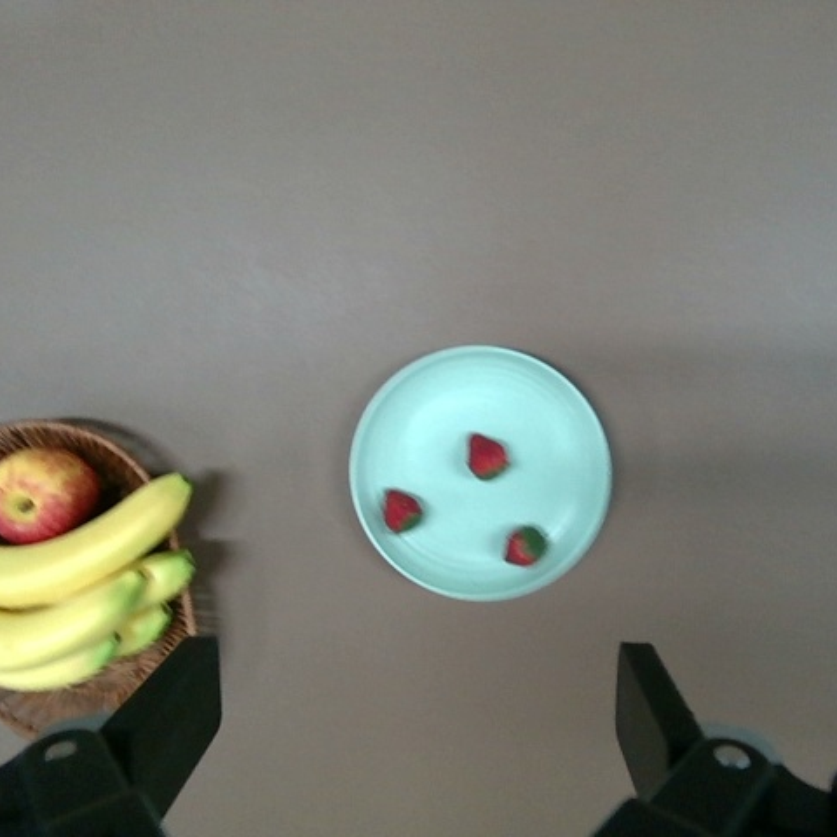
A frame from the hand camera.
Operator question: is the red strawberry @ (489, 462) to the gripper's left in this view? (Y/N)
N
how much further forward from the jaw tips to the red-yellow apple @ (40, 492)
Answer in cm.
32.0 cm
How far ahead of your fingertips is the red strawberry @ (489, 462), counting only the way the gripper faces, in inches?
13.8 in
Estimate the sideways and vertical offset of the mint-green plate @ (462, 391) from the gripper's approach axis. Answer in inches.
right: 0.4 in, then up: 2.2 in
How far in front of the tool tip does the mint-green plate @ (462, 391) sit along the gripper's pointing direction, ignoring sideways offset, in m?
0.373 m
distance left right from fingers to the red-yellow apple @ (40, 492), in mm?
left: 295 mm
